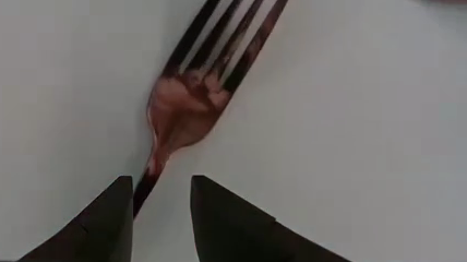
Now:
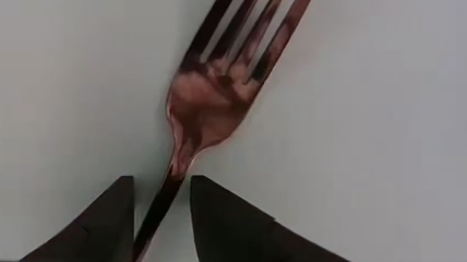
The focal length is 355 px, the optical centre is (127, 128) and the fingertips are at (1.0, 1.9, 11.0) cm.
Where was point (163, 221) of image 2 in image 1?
[142, 213]
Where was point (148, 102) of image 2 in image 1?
[132, 104]
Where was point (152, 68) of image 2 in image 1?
[136, 73]
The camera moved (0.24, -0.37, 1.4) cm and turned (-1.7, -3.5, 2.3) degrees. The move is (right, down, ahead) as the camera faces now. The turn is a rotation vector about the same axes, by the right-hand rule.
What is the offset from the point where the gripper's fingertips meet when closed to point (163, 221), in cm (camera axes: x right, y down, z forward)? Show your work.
Same point in image 1: (142, 213)
Lens distortion: small
Corrected for the turn = (142, 213) rotated by (1.7, 3.5, -2.3) degrees = (167, 201)
Parallax in y = 201 - 221 = -20 px
Pixels from centre = 201 - 128 = 73 px
Depth = (focal length * move down - pixels from centre * move ahead) / parallax = (355 * (-0.37) - 73 * 1.4) / (-20) = (-131.35 - 102.2) / (-20) = -233.55 / (-20) = 11.7 cm
Right of the camera = (x - centre x) * depth / focal length = (163 - 127) * 11.7 / 355 = 1.2 cm
Down from the camera = (y - centre y) * depth / focal length = (221 - 128) * 11.7 / 355 = 3.1 cm
From the fingertips = (right, down, depth) - fingertips = (1.2, 3.1, 11.7) - (1.0, 1.9, 11.0) = (0.2, 1.2, 0.7) cm
Would closing now pinch that exact spot? maybe
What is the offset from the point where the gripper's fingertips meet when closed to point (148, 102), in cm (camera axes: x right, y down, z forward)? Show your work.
Same point in image 1: (132, 104)
Lens distortion: small
Corrected for the turn = (132, 104) rotated by (1.7, 3.5, -2.3) degrees = (153, 93)
Parallax in y = 93 - 102 = -9 px, too small to triangulate
Depth ~ 11.2 cm
Right of the camera = (x - centre x) * depth / focal length = (148 - 127) * 11.2 / 355 = 0.7 cm
Down from the camera = (y - centre y) * depth / focal length = (102 - 128) * 11.2 / 355 = -0.8 cm
From the fingertips = (right, down, depth) - fingertips = (0.7, -0.8, 11.2) - (1.0, 1.9, 11.0) = (-0.3, -2.7, 0.2) cm
Would closing now pinch that exact spot? no
